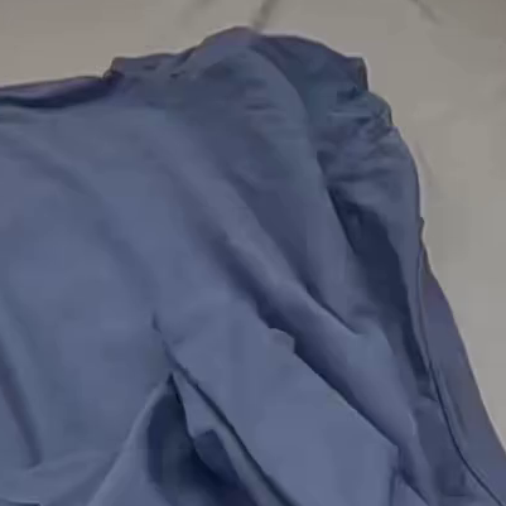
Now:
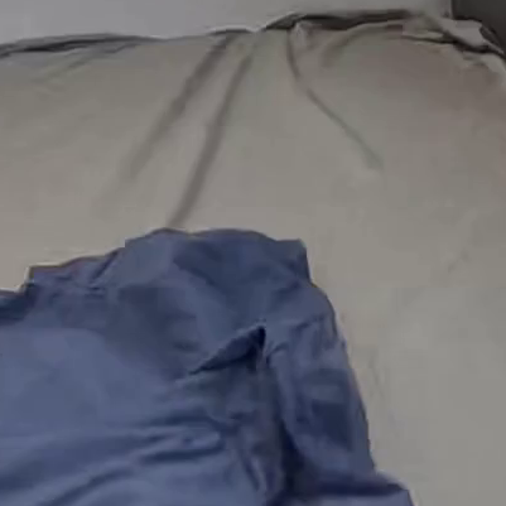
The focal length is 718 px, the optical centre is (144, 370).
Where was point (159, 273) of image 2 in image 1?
[236, 54]
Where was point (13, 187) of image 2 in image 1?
[87, 10]
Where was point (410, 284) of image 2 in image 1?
[458, 108]
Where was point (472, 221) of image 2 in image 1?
out of view
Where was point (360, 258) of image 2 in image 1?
[412, 84]
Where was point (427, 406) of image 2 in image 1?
[470, 194]
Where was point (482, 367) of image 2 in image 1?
out of view
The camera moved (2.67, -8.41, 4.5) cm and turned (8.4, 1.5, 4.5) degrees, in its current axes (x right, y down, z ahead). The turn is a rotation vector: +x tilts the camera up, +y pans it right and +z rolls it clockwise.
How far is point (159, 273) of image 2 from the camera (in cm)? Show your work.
In image 1: (236, 54)
Lens distortion: too large to triangulate
Depth ≈ 42.9 cm
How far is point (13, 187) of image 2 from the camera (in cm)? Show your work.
In image 1: (87, 10)
Lens distortion: too large to triangulate
Depth ≈ 69.4 cm
